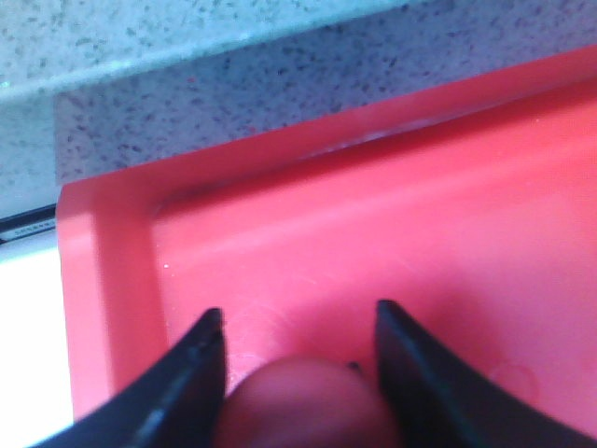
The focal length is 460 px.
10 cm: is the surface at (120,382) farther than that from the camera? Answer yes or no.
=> yes
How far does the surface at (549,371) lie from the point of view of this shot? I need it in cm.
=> It's 16.4 cm away.
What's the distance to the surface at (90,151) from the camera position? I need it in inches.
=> Depth: 5.2 in.
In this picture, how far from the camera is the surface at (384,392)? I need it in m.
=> Estimated at 0.085 m.
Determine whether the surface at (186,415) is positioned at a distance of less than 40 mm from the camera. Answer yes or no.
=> no
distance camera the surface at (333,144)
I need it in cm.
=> Maybe 18.8 cm.
